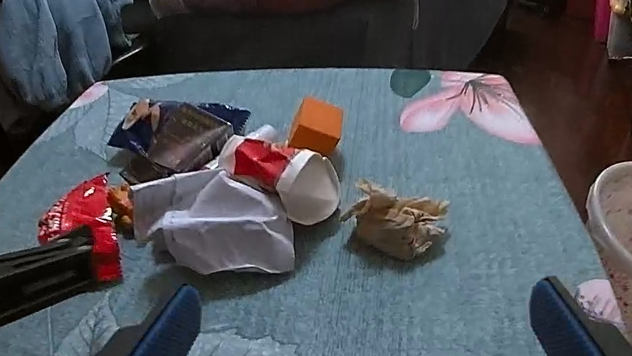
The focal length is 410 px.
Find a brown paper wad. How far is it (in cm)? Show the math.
Pixel: (396, 222)
Edges: (347, 211), (444, 236)
Size in the image = √((444 − 347)² + (236 − 211)²) = 100 px
True size ≈ 6.4 cm
Distance = focal length × true size ÷ size in the image = 410 × 6.4 ÷ 100 = 26.2 cm
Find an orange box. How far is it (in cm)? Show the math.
Pixel: (315, 123)
Edges: (292, 119), (342, 134)
Size in the image = √((342 − 292)² + (134 − 119)²) = 52 px
True size ≈ 3.9 cm
Distance = focal length × true size ÷ size in the image = 410 × 3.9 ÷ 52 = 30.8 cm
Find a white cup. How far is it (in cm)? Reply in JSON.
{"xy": [311, 183], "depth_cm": 25.5}
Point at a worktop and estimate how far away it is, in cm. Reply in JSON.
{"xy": [367, 323], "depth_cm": 21.4}
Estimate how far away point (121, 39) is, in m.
0.771
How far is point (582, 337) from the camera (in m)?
0.080
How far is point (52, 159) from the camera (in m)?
0.345
